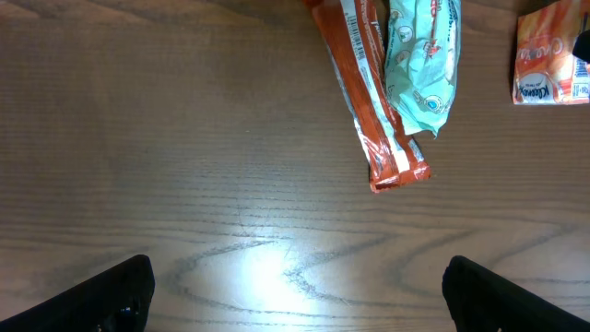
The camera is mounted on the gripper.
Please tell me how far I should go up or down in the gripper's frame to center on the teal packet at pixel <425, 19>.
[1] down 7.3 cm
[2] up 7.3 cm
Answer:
2
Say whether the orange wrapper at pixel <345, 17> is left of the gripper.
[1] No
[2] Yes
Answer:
1
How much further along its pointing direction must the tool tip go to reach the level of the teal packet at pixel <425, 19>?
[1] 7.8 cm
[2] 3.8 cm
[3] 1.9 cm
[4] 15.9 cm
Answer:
4
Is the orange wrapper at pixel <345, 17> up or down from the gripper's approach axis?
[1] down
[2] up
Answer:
2
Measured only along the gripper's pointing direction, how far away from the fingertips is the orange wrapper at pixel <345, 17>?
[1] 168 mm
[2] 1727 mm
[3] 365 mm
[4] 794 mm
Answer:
1
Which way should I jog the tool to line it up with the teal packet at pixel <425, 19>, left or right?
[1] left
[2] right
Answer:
2
